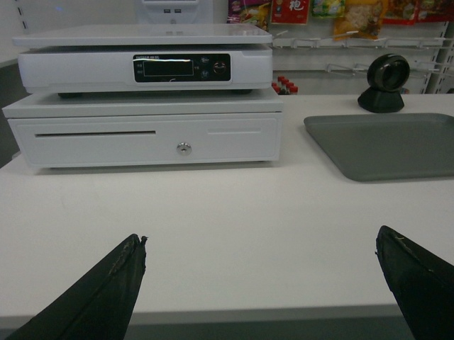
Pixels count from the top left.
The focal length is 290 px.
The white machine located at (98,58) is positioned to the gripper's left.
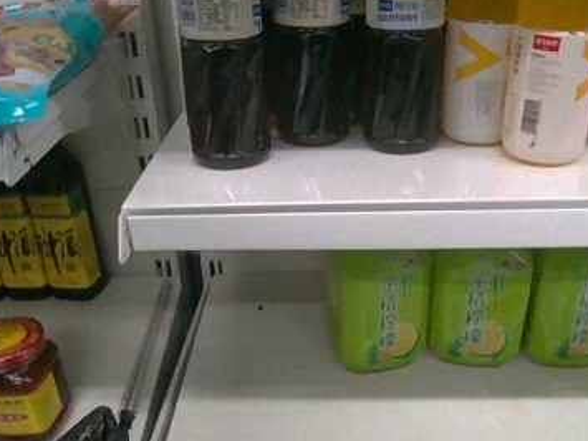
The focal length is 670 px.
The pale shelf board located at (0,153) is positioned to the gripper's left.
